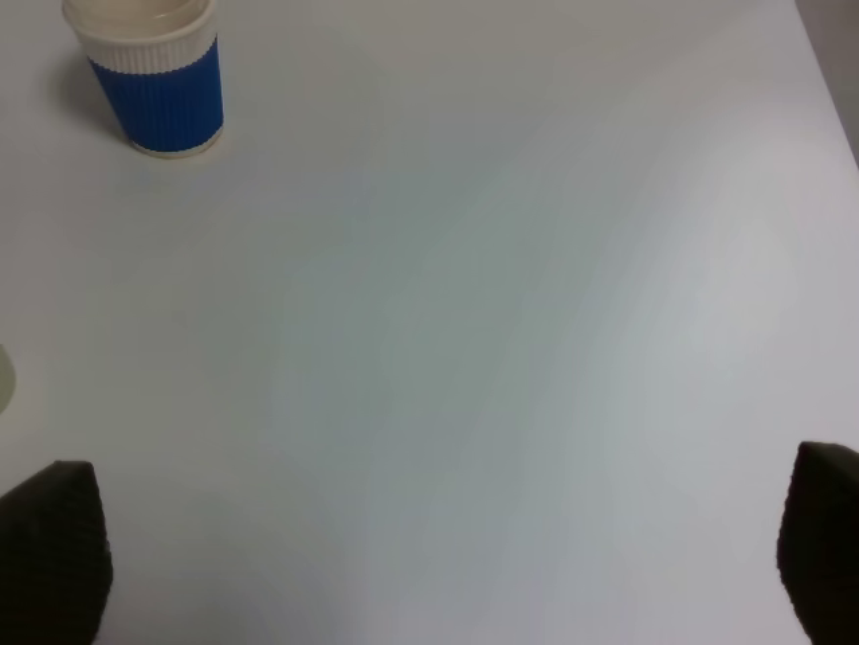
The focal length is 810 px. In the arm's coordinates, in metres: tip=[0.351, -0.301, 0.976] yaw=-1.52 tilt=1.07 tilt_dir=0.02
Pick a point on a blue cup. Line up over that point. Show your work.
Blue cup: at (149, 74)
Where the gripper would land: below the image
Error right in the image ≈ -0.137 m
Error up in the image ≈ 0.310 m
Image right, in the arm's axes = (cos(yaw), sin(yaw)) = (cos(-1.52), sin(-1.52)) = (0.051, -0.999)
Image up, in the arm's axes = (-sin(yaw), cos(yaw)) = (0.999, 0.051)
Move = error right · image right + error up · image up = -0.137 · (0.051, -0.999) + 0.310 · (0.999, 0.051) = (0.303, 0.153) m
Target = tip + move = (0.351, -0.301) + (0.303, 0.153) = (0.654, -0.148) m
Length of the move = √(0.303² + 0.153²) = 0.339 m
Lined up before the move (within 0.02 m)? 0.339 ≥ 0.02, so no
